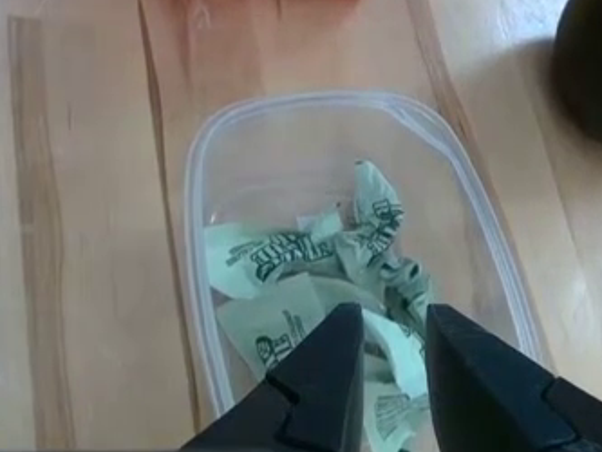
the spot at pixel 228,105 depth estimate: 22.5 cm.
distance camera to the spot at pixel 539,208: 25.6 cm.
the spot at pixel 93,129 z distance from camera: 20.5 cm.
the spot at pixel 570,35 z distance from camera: 25.9 cm.
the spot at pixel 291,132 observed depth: 22.8 cm.
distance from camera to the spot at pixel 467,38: 27.5 cm.
